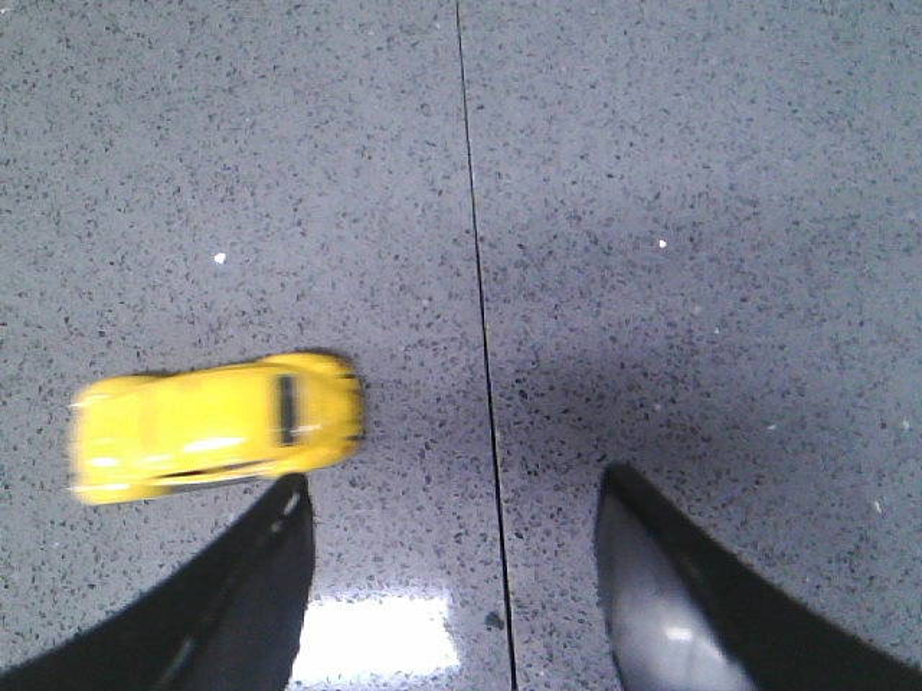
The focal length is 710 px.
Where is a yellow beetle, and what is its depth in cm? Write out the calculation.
Pixel: (274, 416)
Endpoints: (206, 370), (222, 482)
Size in the image = √((222 − 206)² + (482 − 370)²) = 113 px
Actual size ≈ 4.2 cm
Distance = focal length × actual size / size in the image = 710 × 4.2 / 113 = 26.4 cm
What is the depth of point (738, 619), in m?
0.07
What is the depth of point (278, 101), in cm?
31.7
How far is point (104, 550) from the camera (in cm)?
28.0
